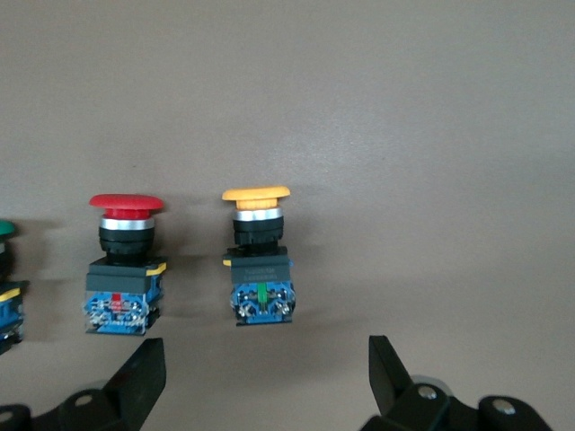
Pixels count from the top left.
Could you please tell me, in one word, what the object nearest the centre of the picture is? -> Button
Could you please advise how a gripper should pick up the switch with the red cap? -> Gently grip its dark middle body.
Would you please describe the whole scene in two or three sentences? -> Three push-button switches with coloured caps lie on a plain greyish surface, and the green one at the left is partly cut off by the edge of the photo. The other two have red and yellow caps, and both have blue contact blocks. Two black gripper fingers reach in from the bottom of the picture.
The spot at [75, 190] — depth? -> 213 millimeters
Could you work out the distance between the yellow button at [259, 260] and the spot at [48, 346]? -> 148 millimeters
